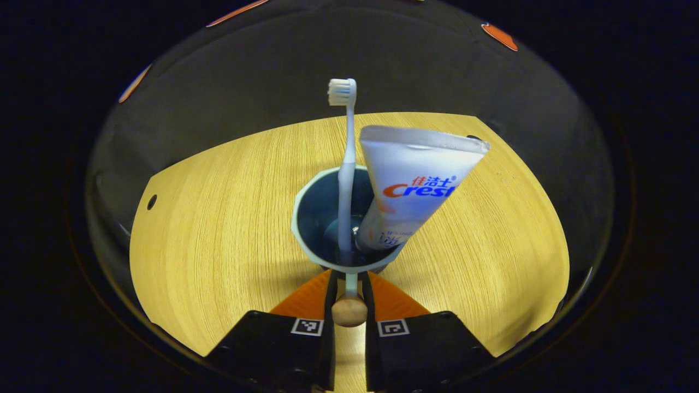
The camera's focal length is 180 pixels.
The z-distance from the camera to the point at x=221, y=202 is 258 mm.
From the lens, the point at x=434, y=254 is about 206 mm away.
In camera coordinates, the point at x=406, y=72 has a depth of 285 mm.
